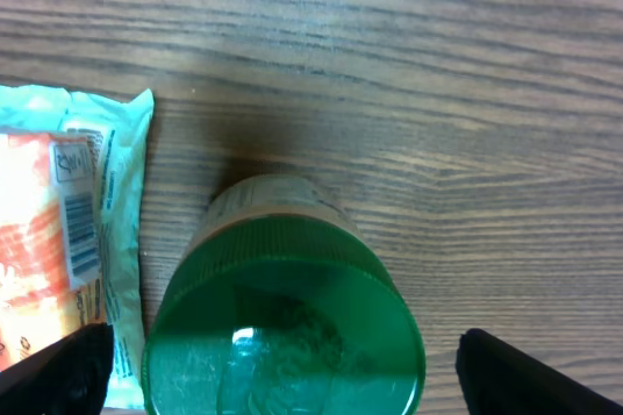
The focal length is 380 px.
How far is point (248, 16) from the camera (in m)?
0.14
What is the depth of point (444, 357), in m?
0.19
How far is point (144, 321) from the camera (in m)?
0.17
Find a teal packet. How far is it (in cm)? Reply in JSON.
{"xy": [27, 108], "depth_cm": 13.5}
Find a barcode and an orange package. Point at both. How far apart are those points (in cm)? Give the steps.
Barcode: at (78, 202), depth ≈ 11.6 cm
Orange package: at (8, 265), depth ≈ 10.8 cm
Offset across the image ≈ 2.5 cm
Depth offset = 11.6 − 10.8 = 0.8 cm
Straight-line distance = √(offset across the image² + depth offset²) = √(2.5² + 0.8²) = 2.6 cm
